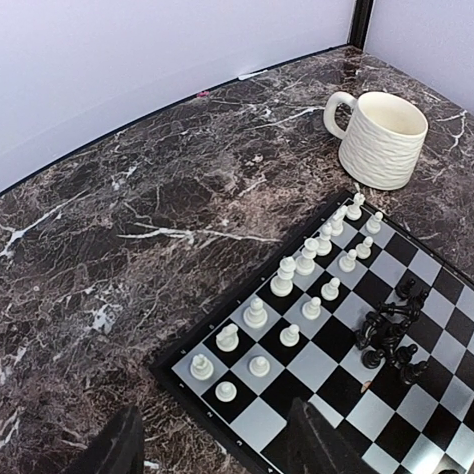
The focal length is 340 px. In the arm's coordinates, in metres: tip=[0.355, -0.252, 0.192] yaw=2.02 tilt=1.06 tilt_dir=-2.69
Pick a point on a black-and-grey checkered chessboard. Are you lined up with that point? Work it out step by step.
Black-and-grey checkered chessboard: at (415, 430)
Going straight down, the gripper lands at: (220, 445)
Gap right in the picture ≈ 0.158 m
Gap up in the picture ≈ -0.010 m (measured parallel to the ground, though from here the point appears above the landing spot)
Picture right, in the arm's axes = (cos(yaw), sin(yaw)) = (cos(2.02), sin(2.02)) = (-0.434, 0.901)
Picture up, in the arm's axes = (-sin(yaw), cos(yaw)) = (-0.901, -0.434)
Move = gap right × picture right + gap up × picture up = 0.158 × (-0.434, 0.901) + (-0.010) × (-0.901, -0.434) = (-0.060, 0.147) m
Goal = tip + move = (0.355, -0.252) + (-0.060, 0.147) = (0.295, -0.105) m
Length of the move = √((-0.060)² + 0.147²) = 0.159 m
Lined up (within 0.02 m)? 0.159 ≥ 0.02, so no
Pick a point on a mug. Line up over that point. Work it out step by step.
Mug: at (382, 137)
Going straight down, the gripper lands at: (220, 445)
Gap right in the picture ≈ 0.184 m
Gap up in the picture ≈ 0.271 m
Picture right, in the arm's axes = (cos(yaw), sin(yaw)) = (cos(2.02), sin(2.02)) = (-0.434, 0.901)
Picture up, in the arm's axes = (-sin(yaw), cos(yaw)) = (-0.901, -0.434)
Move = gap right × picture right + gap up × picture up = 0.184 × (-0.434, 0.901) + 0.271 × (-0.901, -0.434) = (-0.324, 0.048) m
Goal = tip + move = (0.355, -0.252) + (-0.324, 0.048) = (0.031, -0.204) m
Length of the move = √((-0.324)² + 0.048²) = 0.328 m
Lined up already (within 0.02 m)? 0.328 ≥ 0.02, so no
